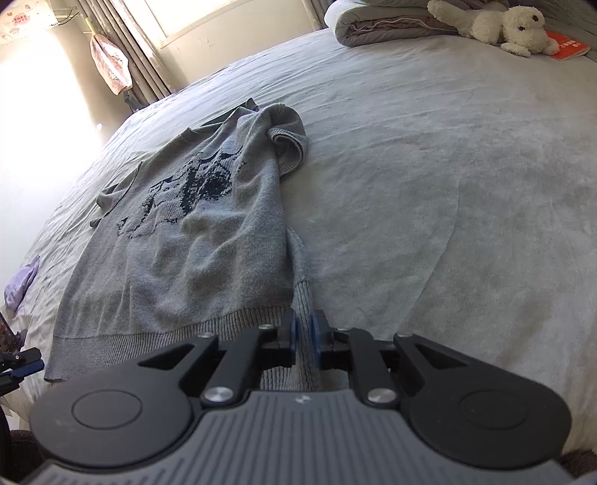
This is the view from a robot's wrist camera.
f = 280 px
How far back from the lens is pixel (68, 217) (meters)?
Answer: about 0.654 m
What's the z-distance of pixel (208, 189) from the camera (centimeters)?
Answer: about 32.2 cm
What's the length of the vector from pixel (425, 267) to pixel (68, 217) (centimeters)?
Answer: about 96.4 cm
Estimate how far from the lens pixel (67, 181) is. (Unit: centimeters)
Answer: about 145.0 cm
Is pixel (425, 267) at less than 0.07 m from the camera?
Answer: no
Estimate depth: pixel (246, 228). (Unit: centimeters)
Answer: about 23.0 cm
